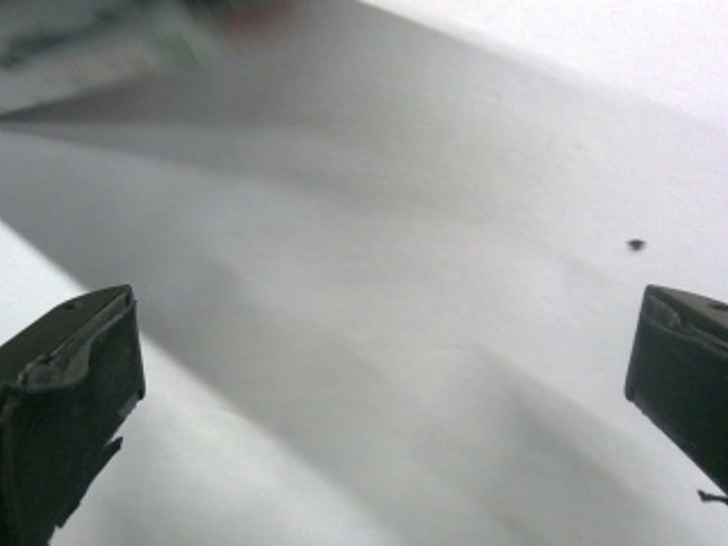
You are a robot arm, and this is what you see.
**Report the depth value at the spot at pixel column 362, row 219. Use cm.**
15.2

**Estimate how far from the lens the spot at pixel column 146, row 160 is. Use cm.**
16.2

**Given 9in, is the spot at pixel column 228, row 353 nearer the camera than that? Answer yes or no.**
yes

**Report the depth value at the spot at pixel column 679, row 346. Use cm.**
7.9

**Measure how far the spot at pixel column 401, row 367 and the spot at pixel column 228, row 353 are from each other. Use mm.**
47

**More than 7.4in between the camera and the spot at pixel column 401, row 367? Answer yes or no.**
no

